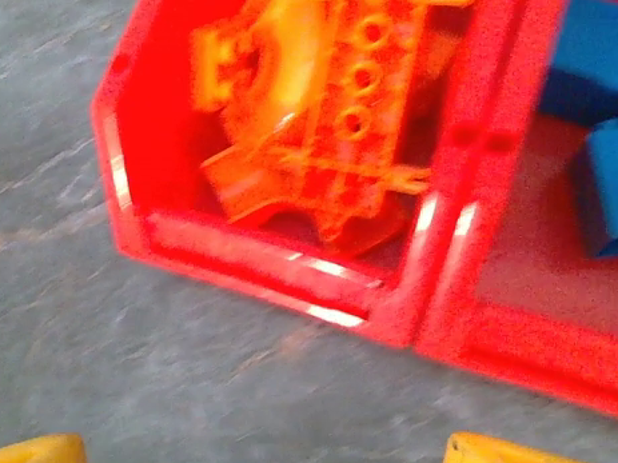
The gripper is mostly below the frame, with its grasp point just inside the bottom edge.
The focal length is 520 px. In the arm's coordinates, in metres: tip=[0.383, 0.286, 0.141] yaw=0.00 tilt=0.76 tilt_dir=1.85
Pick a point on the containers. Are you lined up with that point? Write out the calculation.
Containers: pixel (258, 258)
Spot straight below the gripper: (343, 429)
Error right in the picture ≈ -0.023 m
Error up in the picture ≈ 0.060 m
Picture right, in the arm's axes = (cos(yaw), sin(yaw)) = (cos(0.00), sin(0.00)) = (1.000, 0.000)
Picture up, in the arm's axes = (-sin(yaw), cos(yaw)) = (0.000, 1.000)
Move = error right · picture right + error up · picture up = -0.023 · (1.000, 0.000) + 0.060 · (0.000, 1.000) = (-0.023, 0.060) m
Goal = tip + move = (0.383, 0.286) + (-0.023, 0.060) = (0.360, 0.346) m
Distance to move = √((-0.023)² + 0.060²) = 0.064 m
Lined up (within 0.02 m)? 0.064 ≥ 0.02, so no
